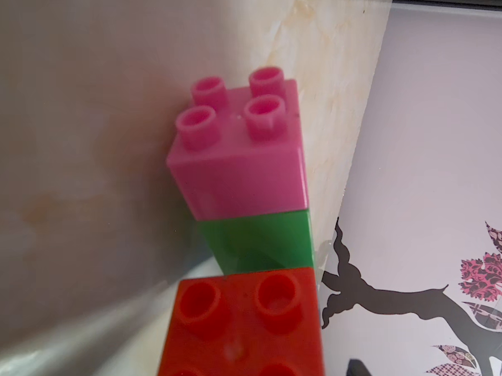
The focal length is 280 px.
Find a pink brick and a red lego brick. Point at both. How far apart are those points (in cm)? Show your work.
Pink brick: pixel (236, 156), depth ≈ 6.7 cm
Red lego brick: pixel (228, 362), depth ≈ 6.4 cm
Difference in the image plane ≈ 4.5 cm
Depth difference = 6.7 - 6.4 = 0.3 cm
Distance = sqrt(difference in the image plane^2 + depth difference^2) = sqrt(4.5^2 + 0.3^2) = 4.5 cm
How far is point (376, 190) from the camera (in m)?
0.56
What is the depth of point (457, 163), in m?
0.50
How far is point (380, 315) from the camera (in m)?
0.60
